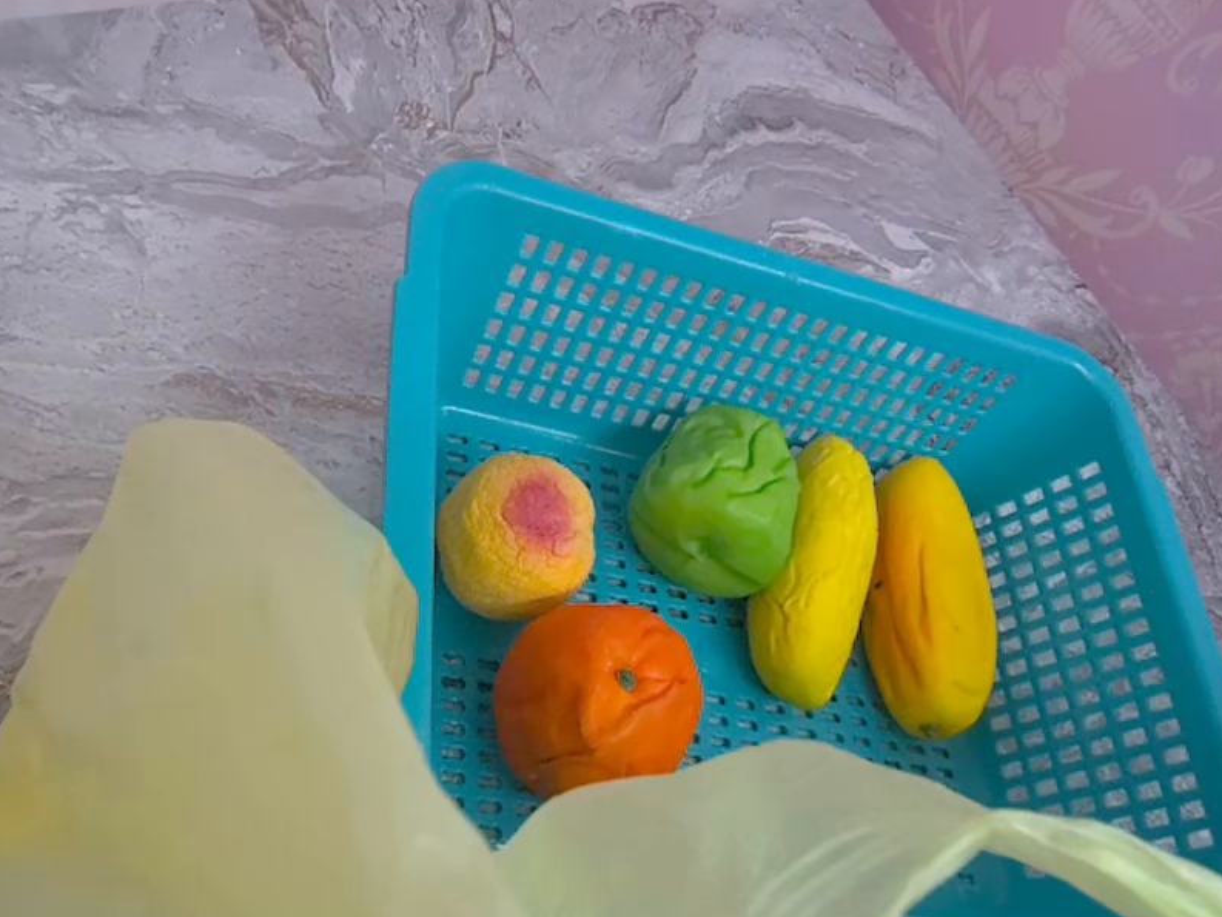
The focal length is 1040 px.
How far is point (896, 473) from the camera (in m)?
0.508
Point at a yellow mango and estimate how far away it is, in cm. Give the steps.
Pixel: (803, 615)
Endpoints: (778, 694), (859, 452)
Apparent size = √((859 - 778)² + (694 - 452)²) = 255 px
Physical size ≈ 11.3 cm
Depth = focal length × physical size / apparent size = 1040 × 11.3 / 255 = 46.1 cm
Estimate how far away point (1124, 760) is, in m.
0.445
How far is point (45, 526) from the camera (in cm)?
38.6
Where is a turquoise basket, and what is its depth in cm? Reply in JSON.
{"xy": [587, 321], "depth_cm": 44.7}
